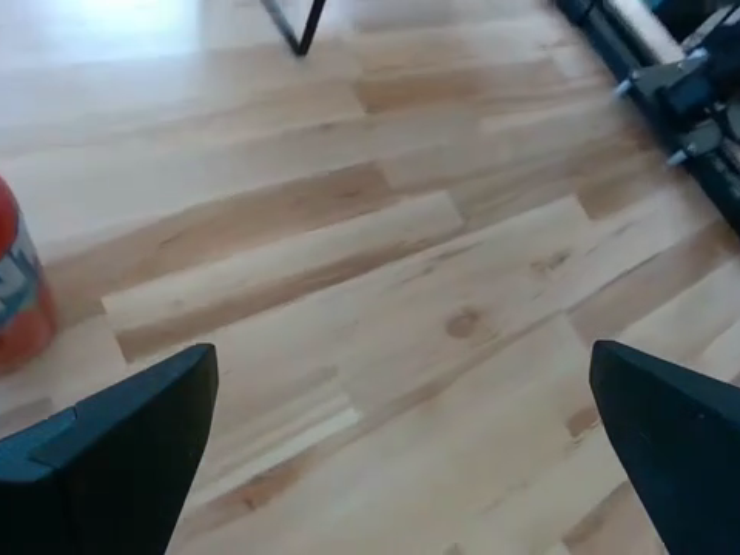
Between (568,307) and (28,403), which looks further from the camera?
(568,307)

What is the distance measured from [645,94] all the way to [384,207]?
1.317 feet

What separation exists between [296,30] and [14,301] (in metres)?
0.346

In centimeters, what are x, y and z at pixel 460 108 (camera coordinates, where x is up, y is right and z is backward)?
(16.4, 8.7, -48.6)

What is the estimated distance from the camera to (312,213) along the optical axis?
1.218 ft

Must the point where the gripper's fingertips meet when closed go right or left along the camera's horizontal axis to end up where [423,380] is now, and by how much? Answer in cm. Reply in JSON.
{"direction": "right", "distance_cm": 2.9}

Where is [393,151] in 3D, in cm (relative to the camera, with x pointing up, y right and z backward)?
(10.7, 2.0, -42.9)

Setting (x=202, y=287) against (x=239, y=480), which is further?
(x=202, y=287)

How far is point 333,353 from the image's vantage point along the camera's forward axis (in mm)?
330

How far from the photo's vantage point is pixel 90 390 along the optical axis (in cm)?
26.8

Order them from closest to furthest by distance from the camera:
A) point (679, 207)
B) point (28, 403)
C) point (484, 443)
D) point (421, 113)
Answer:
point (28, 403), point (484, 443), point (421, 113), point (679, 207)

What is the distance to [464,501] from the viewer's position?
321 mm

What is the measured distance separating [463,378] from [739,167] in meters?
0.482

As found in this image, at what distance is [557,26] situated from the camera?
0.626m

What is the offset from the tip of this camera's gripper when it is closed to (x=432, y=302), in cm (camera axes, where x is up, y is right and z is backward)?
(0.1, 3.9, -26.8)

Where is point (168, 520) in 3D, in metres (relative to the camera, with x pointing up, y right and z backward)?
(-0.043, -0.035, -0.086)

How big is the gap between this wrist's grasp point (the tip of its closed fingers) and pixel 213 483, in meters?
0.209

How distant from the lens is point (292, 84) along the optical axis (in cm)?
41.8

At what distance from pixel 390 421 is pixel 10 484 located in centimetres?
28.7

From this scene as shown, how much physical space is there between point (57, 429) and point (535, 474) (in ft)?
1.127

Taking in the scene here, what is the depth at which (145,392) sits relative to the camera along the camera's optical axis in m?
0.081

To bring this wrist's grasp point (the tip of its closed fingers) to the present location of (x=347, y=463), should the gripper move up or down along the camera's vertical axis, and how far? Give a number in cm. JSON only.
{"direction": "down", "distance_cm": 9.4}

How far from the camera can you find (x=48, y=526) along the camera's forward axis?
58 mm

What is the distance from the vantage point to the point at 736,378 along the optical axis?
18.54 inches

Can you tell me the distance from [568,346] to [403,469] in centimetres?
18.2

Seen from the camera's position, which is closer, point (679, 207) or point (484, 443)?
point (484, 443)

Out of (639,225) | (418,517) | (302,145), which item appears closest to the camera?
(418,517)
